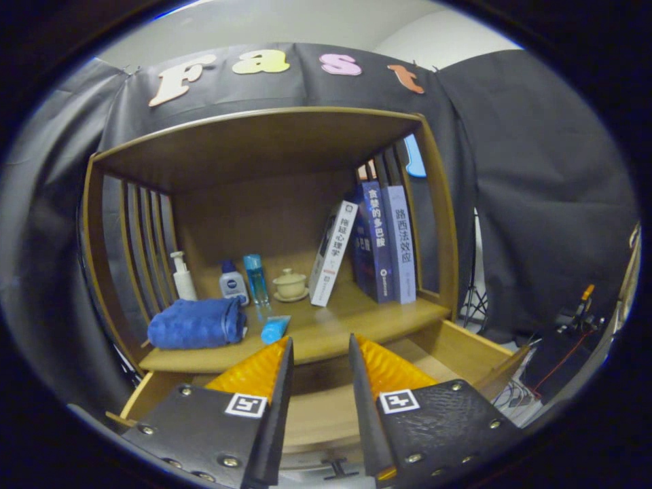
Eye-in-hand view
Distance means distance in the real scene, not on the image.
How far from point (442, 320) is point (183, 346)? Close to 432mm.
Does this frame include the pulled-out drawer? yep
